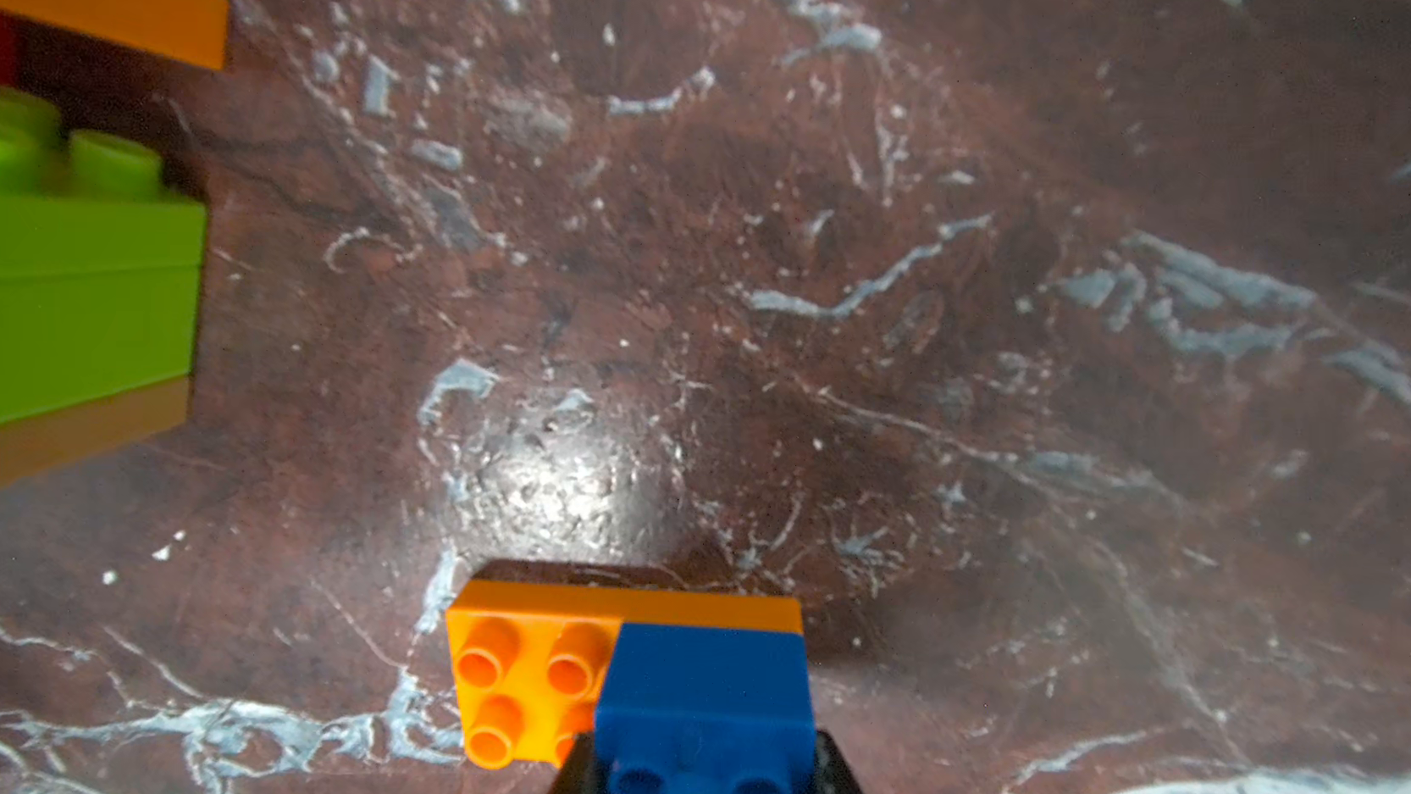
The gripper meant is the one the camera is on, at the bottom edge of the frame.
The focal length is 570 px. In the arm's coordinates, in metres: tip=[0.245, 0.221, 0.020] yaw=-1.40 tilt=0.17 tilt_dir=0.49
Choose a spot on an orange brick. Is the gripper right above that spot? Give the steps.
Orange brick: pixel (516, 682)
Where the gripper would land: (702, 759)
Error right in the image ≈ -0.035 m
Error up in the image ≈ 0.005 m
Image right, in the arm's axes = (cos(yaw), sin(yaw)) = (cos(-1.40), sin(-1.40)) = (0.170, -0.985)
Image up, in the arm's axes = (-sin(yaw), cos(yaw)) = (0.985, 0.170)
Move = error right × image right + error up × image up = -0.035 × (0.170, -0.985) + 0.005 × (0.985, 0.170) = (-0.001, 0.035) m
New position = tip + move = (0.245, 0.221) + (-0.001, 0.035) = (0.244, 0.256) m
Length of the move = √((-0.001)² + 0.035²) = 0.035 m
Lined up (within 0.02 m)? 0.035 ≥ 0.02, so no
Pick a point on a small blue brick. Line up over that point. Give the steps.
Small blue brick: pixel (705, 699)
Where the gripper would land: (702, 759)
Error right in the image ≈ 0.001 m
Error up in the image ≈ 0.016 m
Image right, in the arm's axes = (cos(yaw), sin(yaw)) = (cos(-1.40), sin(-1.40)) = (0.170, -0.985)
Image up, in the arm's axes = (-sin(yaw), cos(yaw)) = (0.985, 0.170)
Move = error right × image right + error up × image up = 0.001 × (0.170, -0.985) + 0.016 × (0.985, 0.170) = (0.016, 0.002) m
New position = tip + move = (0.245, 0.221) + (0.016, 0.002) = (0.261, 0.223) m
Length of the move = √(0.016² + 0.002²) = 0.016 m
Lined up before the move (within 0.02 m)? 0.016 < 0.02, so yes
